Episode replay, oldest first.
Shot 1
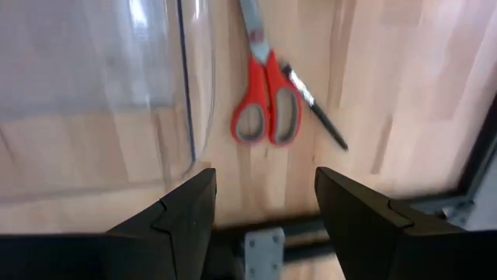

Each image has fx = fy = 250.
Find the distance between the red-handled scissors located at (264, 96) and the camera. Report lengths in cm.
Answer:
25
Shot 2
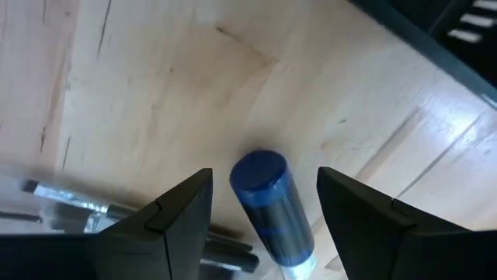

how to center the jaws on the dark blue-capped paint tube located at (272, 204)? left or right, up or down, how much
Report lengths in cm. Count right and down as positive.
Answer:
[+0, +2]
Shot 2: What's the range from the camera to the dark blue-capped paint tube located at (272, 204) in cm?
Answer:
13
